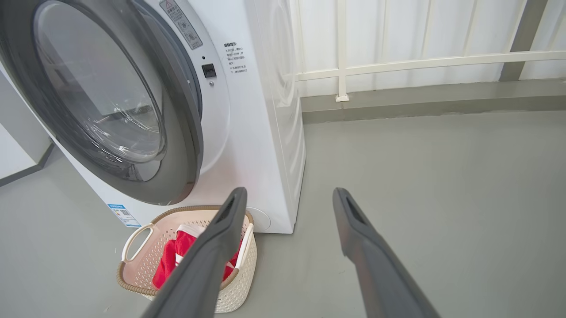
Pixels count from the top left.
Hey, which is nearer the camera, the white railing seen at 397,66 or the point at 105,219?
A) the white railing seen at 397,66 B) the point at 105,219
B) the point at 105,219
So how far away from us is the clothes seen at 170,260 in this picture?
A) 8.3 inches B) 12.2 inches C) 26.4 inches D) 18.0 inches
D) 18.0 inches
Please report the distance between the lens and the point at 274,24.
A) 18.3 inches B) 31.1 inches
A) 18.3 inches
